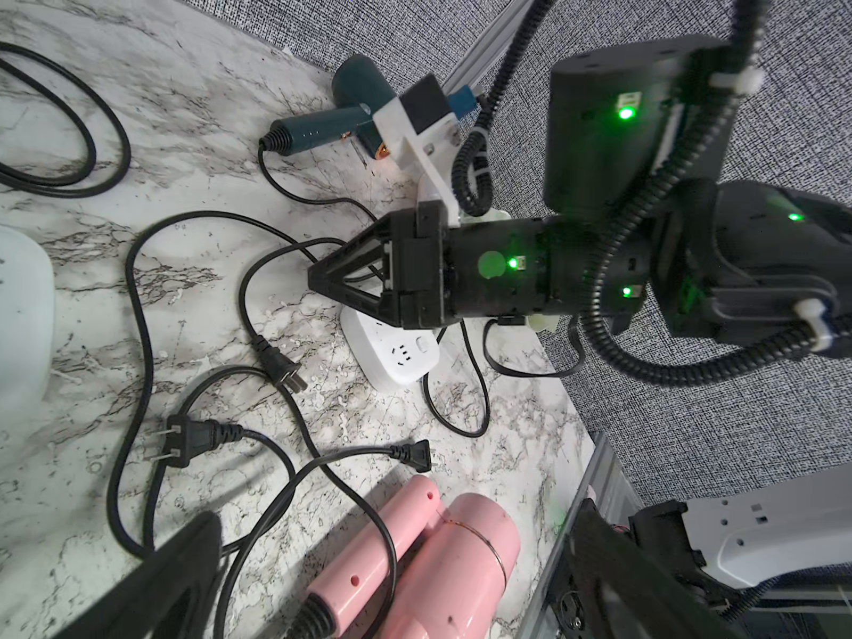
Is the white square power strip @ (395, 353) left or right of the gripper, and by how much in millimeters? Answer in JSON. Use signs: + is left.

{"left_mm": -5}

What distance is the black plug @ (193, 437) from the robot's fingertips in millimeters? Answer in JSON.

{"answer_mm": 157}

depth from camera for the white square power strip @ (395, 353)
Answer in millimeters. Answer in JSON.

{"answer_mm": 339}

